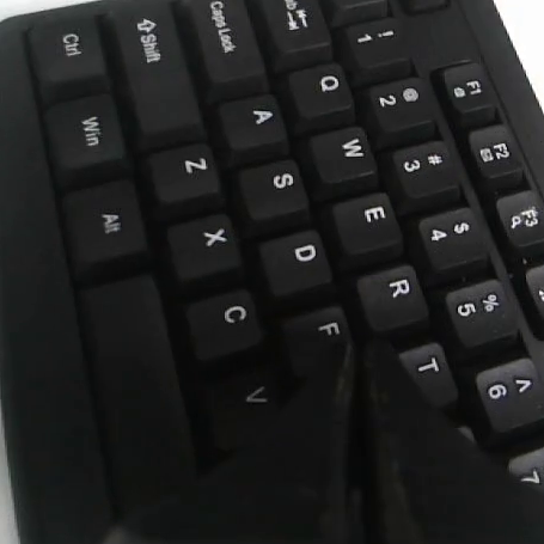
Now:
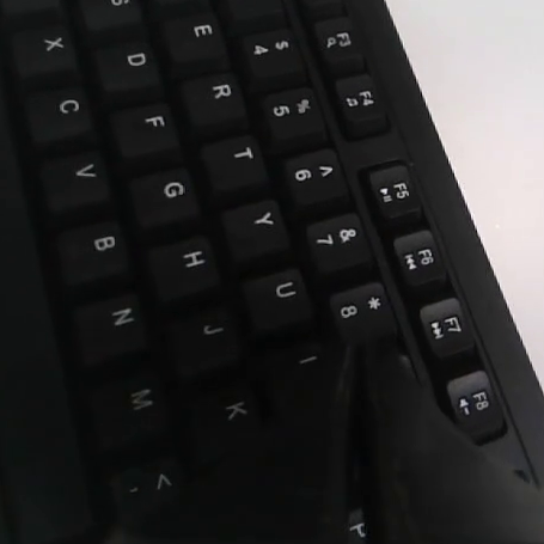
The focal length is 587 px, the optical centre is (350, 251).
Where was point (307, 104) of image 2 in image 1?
[495, 300]
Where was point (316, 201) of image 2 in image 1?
[515, 426]
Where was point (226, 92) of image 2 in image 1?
[404, 289]
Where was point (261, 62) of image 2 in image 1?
[439, 251]
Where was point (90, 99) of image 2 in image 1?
[254, 302]
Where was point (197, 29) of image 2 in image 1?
[368, 213]
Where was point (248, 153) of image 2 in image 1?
[432, 365]
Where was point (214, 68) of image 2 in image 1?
[386, 257]
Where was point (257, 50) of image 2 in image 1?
[434, 236]
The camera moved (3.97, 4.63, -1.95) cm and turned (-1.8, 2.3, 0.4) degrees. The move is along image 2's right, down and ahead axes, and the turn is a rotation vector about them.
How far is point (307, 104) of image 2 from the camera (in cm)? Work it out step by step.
Match in image 1: (495, 300)
Lens distortion: small
Without the rotation = (495, 300) rotated by (1.8, -2.3, -0.4) degrees = (470, 280)
Shift in y = 280 - 104 = 176 px
Pixels from centre = 280 - 251 = 29 px
Depth = (focal length * move down - pixels from centre * move ahead) / shift = (587 * 4.63 - 29 * (-1.95)) / 176 = (2717.81 - (-56.55)) / 176 = 2774.36 / 176 = 15.8 cm
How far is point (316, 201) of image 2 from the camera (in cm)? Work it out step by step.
Match in image 1: (515, 426)
Lens distortion: small
Without the rotation = (515, 426) rotated by (1.8, -2.3, -0.4) degrees = (490, 403)
Shift in y = 403 - 201 = 202 px
Pixels from centre = 403 - 251 = 152 px
Depth = (focal length * move down - pixels from centre * move ahead) / shift = (587 * 4.63 - 152 * (-1.95)) / 202 = (2717.81 - (-296.4)) / 202 = 3014.21 / 202 = 14.9 cm
